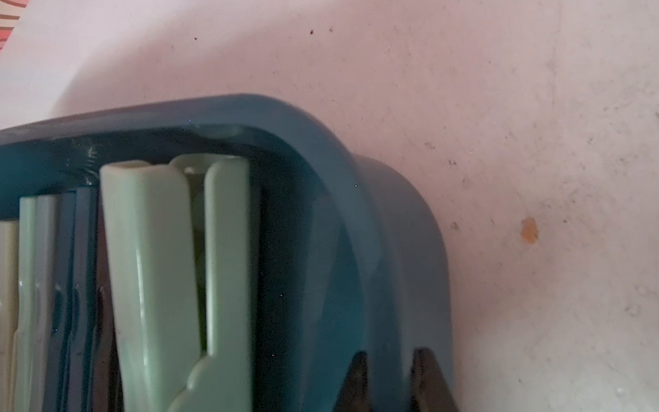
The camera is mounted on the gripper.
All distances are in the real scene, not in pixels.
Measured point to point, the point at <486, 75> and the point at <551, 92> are 23 mm apart.
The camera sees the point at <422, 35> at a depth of 142 mm.
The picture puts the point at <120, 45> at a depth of 292 mm.
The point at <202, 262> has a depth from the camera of 155 mm.
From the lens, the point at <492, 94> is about 126 mm away.
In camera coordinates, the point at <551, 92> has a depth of 114 mm.
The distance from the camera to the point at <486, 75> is 127 mm.
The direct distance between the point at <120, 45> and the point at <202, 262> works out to 213 mm.
